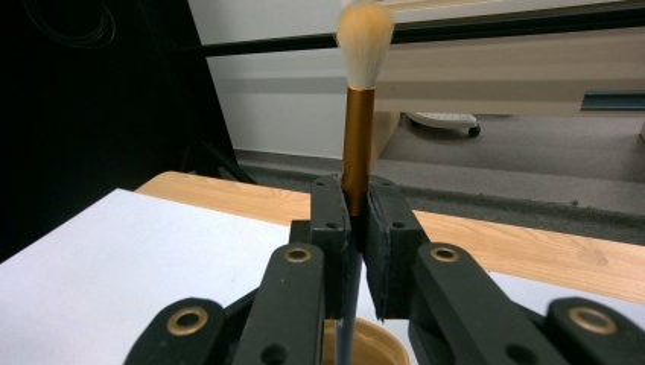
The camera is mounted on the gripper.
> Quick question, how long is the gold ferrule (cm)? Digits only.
3.7
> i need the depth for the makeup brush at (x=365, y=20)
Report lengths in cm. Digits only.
7.8
